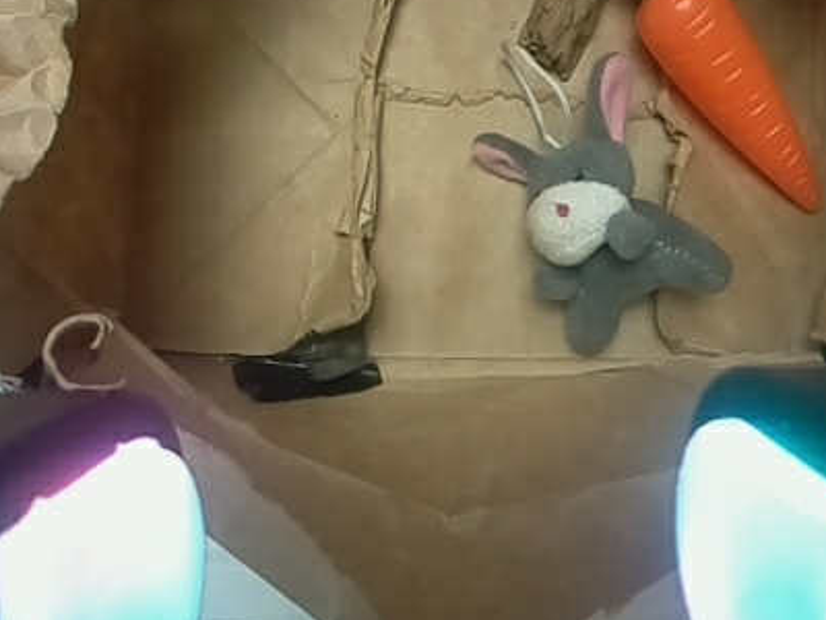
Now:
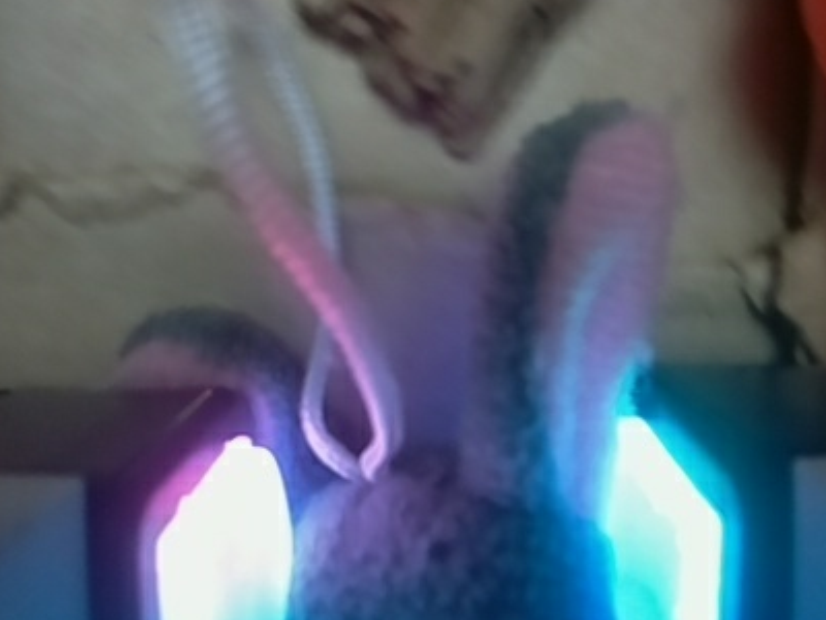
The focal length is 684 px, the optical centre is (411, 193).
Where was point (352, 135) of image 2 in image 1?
[533, 77]
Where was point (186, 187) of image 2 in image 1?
[493, 95]
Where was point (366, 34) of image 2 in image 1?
[536, 49]
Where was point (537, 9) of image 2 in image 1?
[577, 39]
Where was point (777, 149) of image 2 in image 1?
[656, 68]
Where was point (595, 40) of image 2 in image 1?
[597, 44]
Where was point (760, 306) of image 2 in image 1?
[658, 114]
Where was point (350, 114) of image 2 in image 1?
[532, 72]
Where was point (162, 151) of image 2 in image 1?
[485, 86]
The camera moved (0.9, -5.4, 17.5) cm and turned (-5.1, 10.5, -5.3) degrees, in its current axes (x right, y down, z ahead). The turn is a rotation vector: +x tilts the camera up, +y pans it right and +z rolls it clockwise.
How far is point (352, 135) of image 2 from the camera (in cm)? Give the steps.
In image 1: (533, 77)
Lens distortion: small
With the camera's turn undone = (533, 77) rotated by (5.1, -10.5, 5.3) degrees = (421, 22)
Parallax in y = 22 - 135 = -113 px
Pixels from centre = 22 - 193 = -171 px
Depth = (focal length * move down - pixels from centre * move ahead) / parallax = (684 * (-5.4) - (-171) * 17.5) / (-113) = (-3693.6 - (-2992.5)) / (-113) = -701.1 / (-113) = 6.2 cm
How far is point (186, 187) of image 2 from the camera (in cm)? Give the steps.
In image 1: (493, 95)
Lens distortion: small
With the camera's turn undone = (493, 95) rotated by (5.1, -10.5, 5.3) degrees = (379, 35)
Parallax in x = 379 - 186 = 193 px
Pixels from centre = 379 - 411 = -32 px
Depth = (focal length * move right - pixels from centre * move ahead) / parallax = (684 * 0.9 - (-32) * 17.5) / 193 = (615.6 - (-560)) / 193 = 1175.6 / 193 = 6.1 cm
